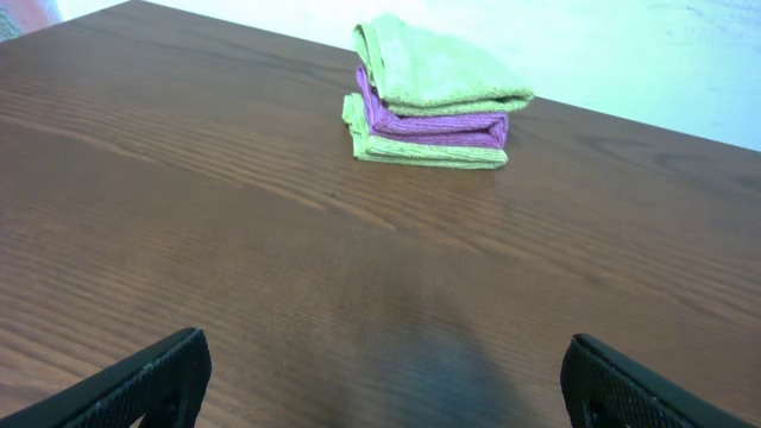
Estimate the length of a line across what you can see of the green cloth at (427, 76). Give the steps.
Physical size ~ 16.2 cm
Edge pixels: (358, 51), (519, 109)
Apparent size = sqrt((519 - 358)**2 + (109 - 51)**2) = 171 px
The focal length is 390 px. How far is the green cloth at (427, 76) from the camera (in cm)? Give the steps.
Depth = focal length * physical size / apparent size = 390 * 16.2 / 171 = 36.9 cm
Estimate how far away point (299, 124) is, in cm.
42.0
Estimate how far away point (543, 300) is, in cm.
29.3
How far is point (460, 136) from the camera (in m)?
0.377
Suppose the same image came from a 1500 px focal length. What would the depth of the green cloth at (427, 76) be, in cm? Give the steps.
Depth = focal length * physical size / apparent size = 1500 * 16.2 / 171 = 142.1 cm
